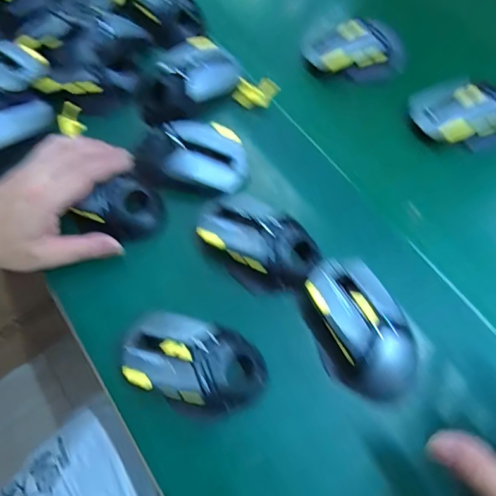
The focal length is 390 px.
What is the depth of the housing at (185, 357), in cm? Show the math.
Edges: (122, 345), (265, 384)
Actual size ≈ 12.2 cm
Size in pixels = √((265 - 122)² + (384 - 345)²) = 148 px
Distance = focal length × actual size / size in pixels = 390 × 12.2 / 148 = 32.1 cm
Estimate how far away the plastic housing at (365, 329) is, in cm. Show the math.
Edges: (331, 257), (390, 400)
Actual size ≈ 12.7 cm
Size in pixels = √((390 - 331)² + (400 - 257)²) = 155 px
Distance = focal length × actual size / size in pixels = 390 × 12.7 / 155 = 32.0 cm
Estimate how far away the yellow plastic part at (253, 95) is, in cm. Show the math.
Edges: (232, 93), (277, 93)
Actual size ≈ 5.0 cm
Size in pixels = 277 - 232 = 45 px
Distance = focal length × actual size / size in pixels = 390 × 5.0 / 45 = 43.3 cm
